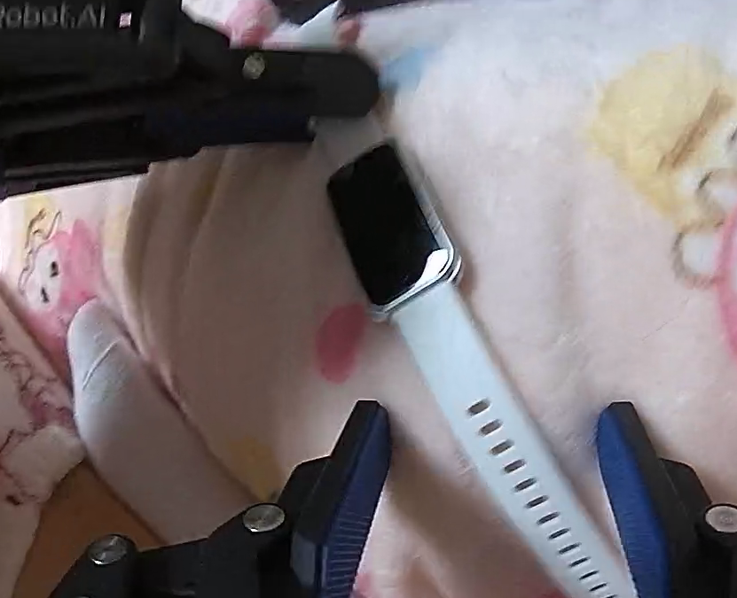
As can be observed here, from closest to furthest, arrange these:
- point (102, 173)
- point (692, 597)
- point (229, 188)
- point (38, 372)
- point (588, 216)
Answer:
1. point (692, 597)
2. point (588, 216)
3. point (102, 173)
4. point (229, 188)
5. point (38, 372)

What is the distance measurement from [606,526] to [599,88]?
98mm

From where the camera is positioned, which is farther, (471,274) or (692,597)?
(471,274)

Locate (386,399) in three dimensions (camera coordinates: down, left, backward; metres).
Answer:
(0.023, -0.004, -0.126)

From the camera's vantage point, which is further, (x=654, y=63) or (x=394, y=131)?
(x=394, y=131)

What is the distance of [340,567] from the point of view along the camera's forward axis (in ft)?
0.270

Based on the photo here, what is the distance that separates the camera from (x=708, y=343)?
0.309 feet

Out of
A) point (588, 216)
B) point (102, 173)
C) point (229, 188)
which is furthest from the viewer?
point (229, 188)

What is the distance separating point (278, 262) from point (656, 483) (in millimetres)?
105

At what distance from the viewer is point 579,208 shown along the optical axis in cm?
10.8

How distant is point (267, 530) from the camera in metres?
0.080

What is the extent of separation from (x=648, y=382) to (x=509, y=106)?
0.230 ft

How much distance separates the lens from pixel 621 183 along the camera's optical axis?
0.344 feet

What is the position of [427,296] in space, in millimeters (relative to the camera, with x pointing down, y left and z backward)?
(-1, -13, -121)

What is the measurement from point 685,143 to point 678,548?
0.270 feet

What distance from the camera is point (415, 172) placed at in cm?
12.8

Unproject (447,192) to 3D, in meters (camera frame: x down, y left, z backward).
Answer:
(-0.025, -0.018, -0.124)

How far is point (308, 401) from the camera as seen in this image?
137 mm

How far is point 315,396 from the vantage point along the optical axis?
136 millimetres

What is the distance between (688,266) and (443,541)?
0.082 meters

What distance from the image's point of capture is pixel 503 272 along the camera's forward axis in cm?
11.5

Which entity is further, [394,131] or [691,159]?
[394,131]

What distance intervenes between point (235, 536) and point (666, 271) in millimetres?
94
